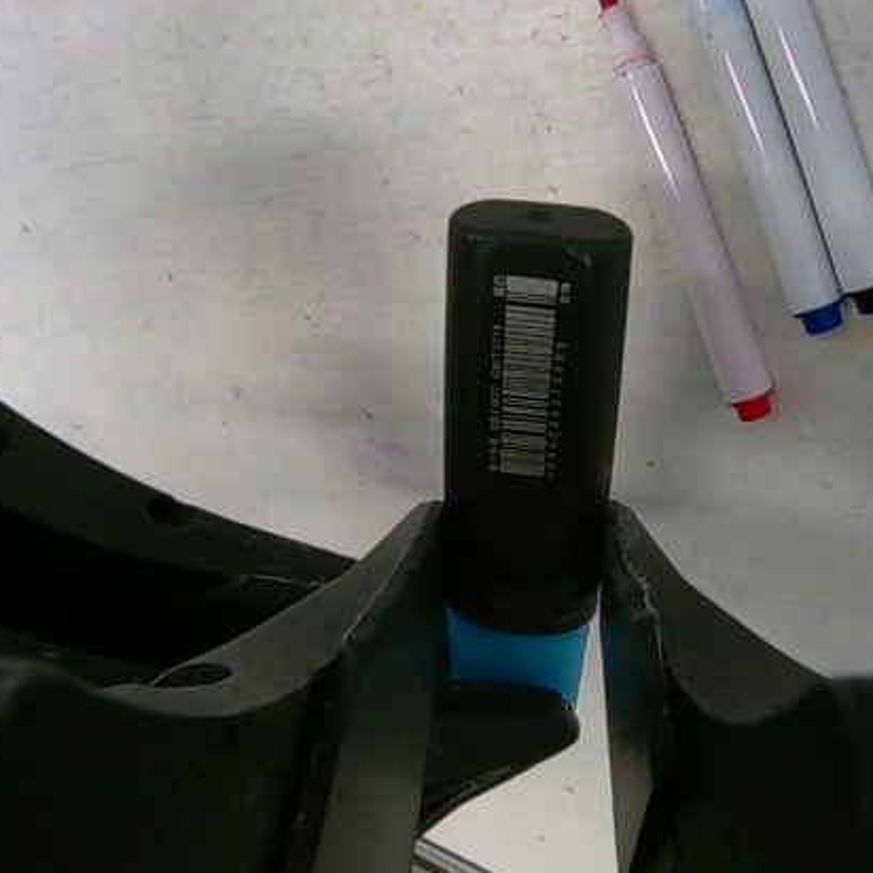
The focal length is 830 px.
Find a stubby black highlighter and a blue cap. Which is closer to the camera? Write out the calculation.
Stubby black highlighter: pixel (541, 272), depth ≈ 10.9 cm
Blue cap: pixel (484, 655), depth ≈ 14.8 cm
Comparison: 10.9 < 14.8
Closer: stubby black highlighter
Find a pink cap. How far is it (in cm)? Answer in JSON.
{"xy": [753, 410], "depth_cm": 16.9}
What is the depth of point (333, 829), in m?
0.079
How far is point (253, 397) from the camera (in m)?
0.284
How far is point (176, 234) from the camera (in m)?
0.270
